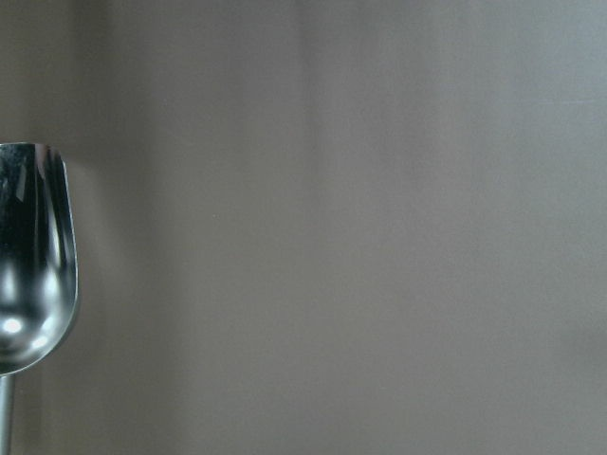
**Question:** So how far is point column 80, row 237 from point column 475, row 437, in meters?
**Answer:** Approximately 0.325 m.

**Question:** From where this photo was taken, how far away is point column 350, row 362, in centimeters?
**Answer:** 32.1 cm or so.

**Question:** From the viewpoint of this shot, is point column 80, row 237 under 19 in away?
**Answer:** Yep.

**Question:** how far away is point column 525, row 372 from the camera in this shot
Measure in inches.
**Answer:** Close to 13.0 in.

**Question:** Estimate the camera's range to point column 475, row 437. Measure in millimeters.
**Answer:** Estimated at 332 mm.

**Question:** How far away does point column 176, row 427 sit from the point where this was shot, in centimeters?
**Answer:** Roughly 31.8 cm from the viewpoint.

